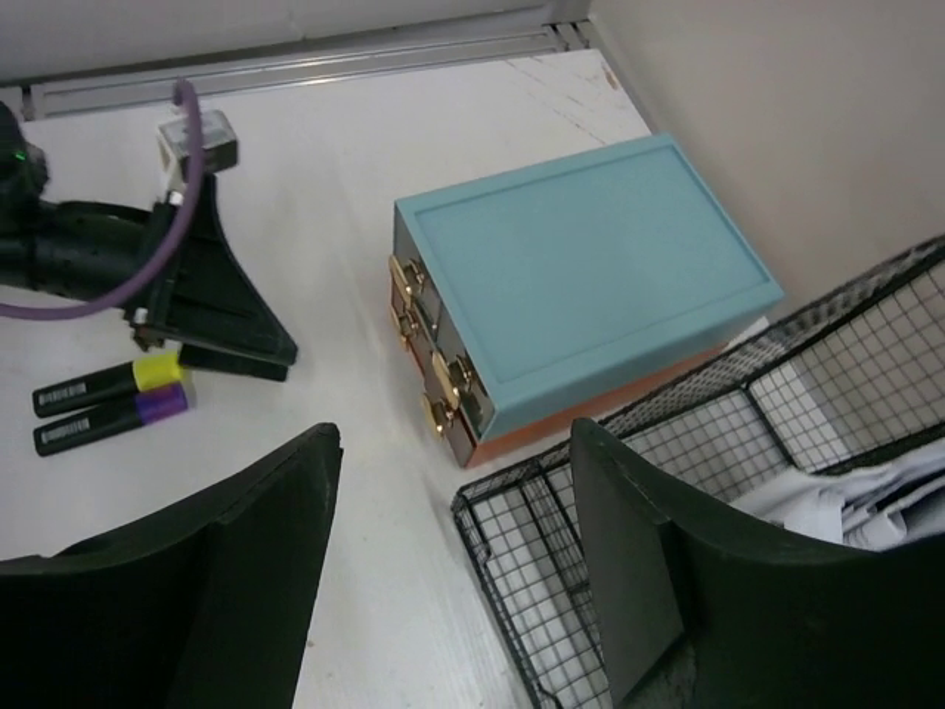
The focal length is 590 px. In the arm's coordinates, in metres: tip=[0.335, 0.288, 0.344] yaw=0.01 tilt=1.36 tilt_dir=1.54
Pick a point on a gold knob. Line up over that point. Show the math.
Gold knob: pixel (440, 417)
Spot straight below the gripper: (389, 585)
Error right in the image ≈ 0.028 m
Error up in the image ≈ 0.114 m
Image right, in the arm's axes = (cos(yaw), sin(yaw)) = (cos(0.01), sin(0.01)) = (1.000, 0.010)
Image up, in the arm's axes = (-sin(yaw), cos(yaw)) = (-0.010, 1.000)
Move = error right × image right + error up × image up = 0.028 × (1.000, 0.010) + 0.114 × (-0.010, 1.000) = (0.027, 0.114) m
Target = tip + move = (0.335, 0.288) + (0.027, 0.114) = (0.362, 0.402) m
Length of the move = √(0.027² + 0.114²) = 0.117 m
Lined up to begin with (within 0.02 m)? 0.117 ≥ 0.02, so no
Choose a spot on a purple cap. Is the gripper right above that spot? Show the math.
Purple cap: pixel (163, 402)
Spot straight below the gripper: (389, 585)
Error right in the image ≈ -0.181 m
Error up in the image ≈ 0.127 m
Image right, in the arm's axes = (cos(yaw), sin(yaw)) = (cos(0.01), sin(0.01)) = (1.000, 0.010)
Image up, in the arm's axes = (-sin(yaw), cos(yaw)) = (-0.010, 1.000)
Move = error right × image right + error up × image up = -0.181 × (1.000, 0.010) + 0.127 × (-0.010, 1.000) = (-0.182, 0.125) m
Target = tip + move = (0.335, 0.288) + (-0.182, 0.125) = (0.153, 0.413) m
Length of the move = √((-0.182)² + 0.125²) = 0.221 m
Lined up (within 0.02 m)? 0.221 ≥ 0.02, so no
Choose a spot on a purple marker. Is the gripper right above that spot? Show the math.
Purple marker: pixel (115, 417)
Spot straight below the gripper: (389, 585)
Error right in the image ≈ -0.212 m
Error up in the image ≈ 0.113 m
Image right, in the arm's axes = (cos(yaw), sin(yaw)) = (cos(0.01), sin(0.01)) = (1.000, 0.010)
Image up, in the arm's axes = (-sin(yaw), cos(yaw)) = (-0.010, 1.000)
Move = error right × image right + error up × image up = -0.212 × (1.000, 0.010) + 0.113 × (-0.010, 1.000) = (-0.213, 0.111) m
Target = tip + move = (0.335, 0.288) + (-0.213, 0.111) = (0.122, 0.399) m
Length of the move = √((-0.213)² + 0.111²) = 0.240 m
Lined up (within 0.02 m)? 0.240 ≥ 0.02, so no
